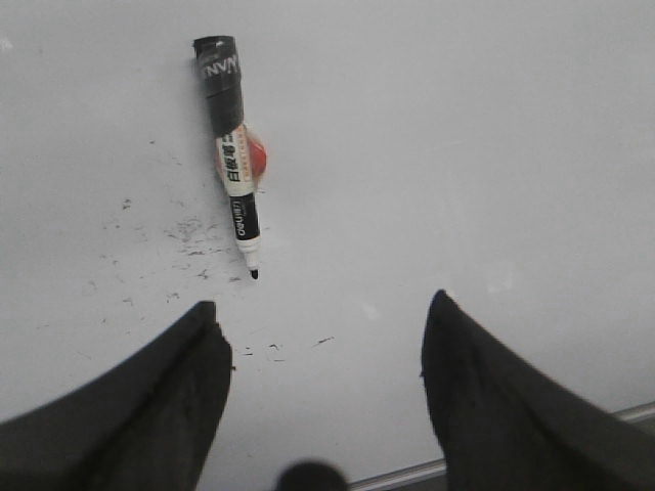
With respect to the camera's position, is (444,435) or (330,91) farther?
(330,91)

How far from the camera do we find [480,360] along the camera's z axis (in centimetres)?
9.2

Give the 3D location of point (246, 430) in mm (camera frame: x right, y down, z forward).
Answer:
(-62, 157, 381)

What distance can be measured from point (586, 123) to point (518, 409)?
0.295 metres

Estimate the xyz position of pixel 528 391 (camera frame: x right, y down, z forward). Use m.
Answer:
(0.031, 0.026, 0.079)

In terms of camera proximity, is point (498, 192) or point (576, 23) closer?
point (576, 23)

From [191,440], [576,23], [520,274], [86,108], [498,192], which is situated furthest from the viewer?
[520,274]

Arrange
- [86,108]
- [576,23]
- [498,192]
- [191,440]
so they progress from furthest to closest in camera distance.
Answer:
[498,192] > [576,23] > [86,108] > [191,440]

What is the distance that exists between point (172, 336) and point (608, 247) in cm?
35.0

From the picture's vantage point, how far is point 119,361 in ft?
1.119

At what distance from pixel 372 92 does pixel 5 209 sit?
0.720 ft

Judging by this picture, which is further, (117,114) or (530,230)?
(530,230)

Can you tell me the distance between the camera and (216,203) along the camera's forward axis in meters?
0.307

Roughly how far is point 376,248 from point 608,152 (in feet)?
0.541

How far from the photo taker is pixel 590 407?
0.246ft

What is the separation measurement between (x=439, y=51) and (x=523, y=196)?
116 millimetres

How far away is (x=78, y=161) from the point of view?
0.929 ft

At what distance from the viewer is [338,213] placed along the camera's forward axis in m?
0.322

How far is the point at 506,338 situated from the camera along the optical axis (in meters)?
0.384

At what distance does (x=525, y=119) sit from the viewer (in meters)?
0.315

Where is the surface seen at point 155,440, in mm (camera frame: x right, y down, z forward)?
(-28, 35, 80)

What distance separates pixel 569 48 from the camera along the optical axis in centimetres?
30.0

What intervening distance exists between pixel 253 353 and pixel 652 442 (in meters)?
0.311
